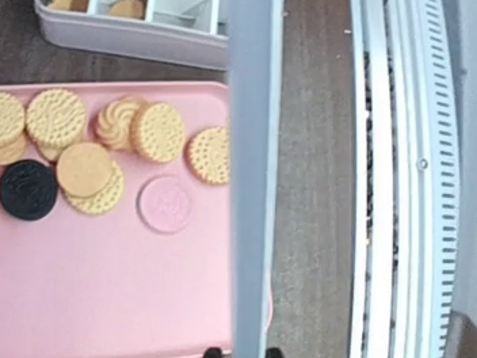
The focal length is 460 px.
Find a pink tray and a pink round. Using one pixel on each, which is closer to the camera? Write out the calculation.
Pink tray: pixel (71, 292), depth ~ 31.4 cm
Pink round: pixel (164, 200), depth ~ 34.9 cm
Compare the depths: 31.4 < 34.9
Answer: pink tray
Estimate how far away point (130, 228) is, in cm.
34.0
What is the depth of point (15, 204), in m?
0.309
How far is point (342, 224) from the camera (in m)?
0.393
